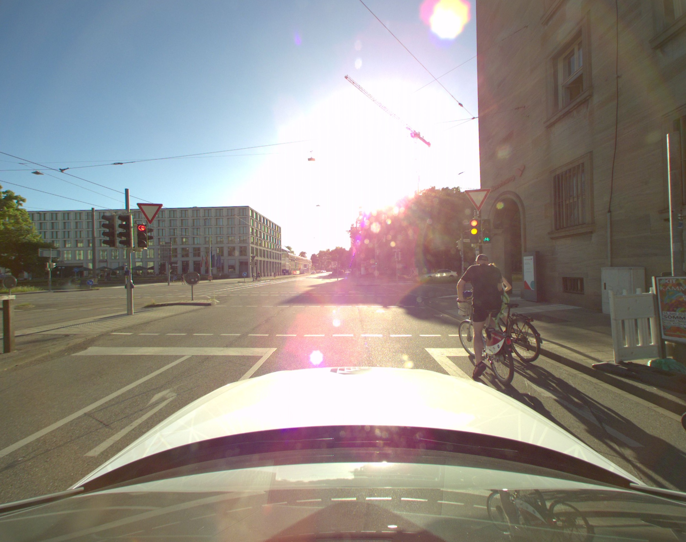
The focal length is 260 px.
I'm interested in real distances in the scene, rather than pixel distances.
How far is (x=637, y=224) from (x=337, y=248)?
230 feet

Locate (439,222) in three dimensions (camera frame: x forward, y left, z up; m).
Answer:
(42.15, -15.10, 7.61)

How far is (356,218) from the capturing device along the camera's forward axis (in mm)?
51751

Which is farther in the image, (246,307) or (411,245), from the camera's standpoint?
(411,245)

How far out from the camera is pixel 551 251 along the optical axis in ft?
31.1

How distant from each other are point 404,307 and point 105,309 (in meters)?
13.4

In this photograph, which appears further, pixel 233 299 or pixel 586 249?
pixel 233 299

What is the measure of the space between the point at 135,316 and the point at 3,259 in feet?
165

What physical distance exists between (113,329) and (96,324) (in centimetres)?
135

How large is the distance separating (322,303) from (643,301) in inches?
412

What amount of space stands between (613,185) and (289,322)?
1007 cm

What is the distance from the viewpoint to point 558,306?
860 centimetres

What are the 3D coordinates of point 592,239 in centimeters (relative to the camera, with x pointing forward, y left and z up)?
(785, -749, 90)

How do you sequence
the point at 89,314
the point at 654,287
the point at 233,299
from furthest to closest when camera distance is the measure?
the point at 233,299, the point at 89,314, the point at 654,287

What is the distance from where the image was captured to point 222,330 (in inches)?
267

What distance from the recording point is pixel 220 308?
10584 mm

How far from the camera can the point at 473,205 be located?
28.3 ft

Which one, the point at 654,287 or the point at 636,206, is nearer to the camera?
the point at 654,287

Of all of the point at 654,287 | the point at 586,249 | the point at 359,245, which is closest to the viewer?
the point at 654,287

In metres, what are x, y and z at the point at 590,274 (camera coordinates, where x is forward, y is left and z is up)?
(7.97, -7.52, -0.14)

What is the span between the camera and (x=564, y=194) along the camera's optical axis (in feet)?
29.3

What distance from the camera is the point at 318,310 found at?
10241 millimetres

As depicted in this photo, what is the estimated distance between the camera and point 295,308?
10570mm
